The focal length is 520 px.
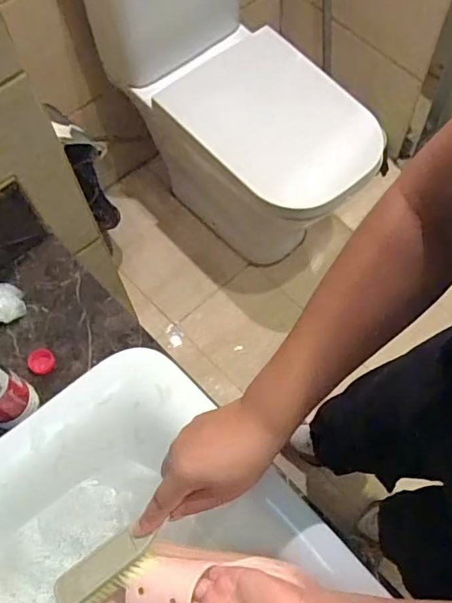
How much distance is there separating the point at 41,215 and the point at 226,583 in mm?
584

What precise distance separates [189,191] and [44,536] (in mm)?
1235

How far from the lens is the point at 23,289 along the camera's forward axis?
2.456 ft

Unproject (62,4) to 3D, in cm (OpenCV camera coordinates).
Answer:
(-36.1, -64.5, 135.9)

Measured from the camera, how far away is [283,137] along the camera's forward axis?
1200mm

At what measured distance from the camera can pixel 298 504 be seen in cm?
49.0

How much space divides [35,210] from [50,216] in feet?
0.138

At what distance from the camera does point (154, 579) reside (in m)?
0.426

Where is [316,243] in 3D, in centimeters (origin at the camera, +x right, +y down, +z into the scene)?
(28.1, -14.2, 157.6)

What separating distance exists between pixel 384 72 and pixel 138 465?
4.705 feet

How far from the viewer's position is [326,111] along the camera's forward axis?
122.8 cm

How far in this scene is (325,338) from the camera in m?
0.396

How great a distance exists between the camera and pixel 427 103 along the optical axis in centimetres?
162.5

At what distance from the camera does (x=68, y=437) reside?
56.4 centimetres

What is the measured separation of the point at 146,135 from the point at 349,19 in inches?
25.53

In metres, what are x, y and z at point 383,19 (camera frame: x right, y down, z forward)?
(0.435, -0.718, 1.514)

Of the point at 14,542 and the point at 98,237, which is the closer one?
the point at 14,542

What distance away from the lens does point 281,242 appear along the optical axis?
1.567 meters

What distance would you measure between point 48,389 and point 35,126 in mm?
325
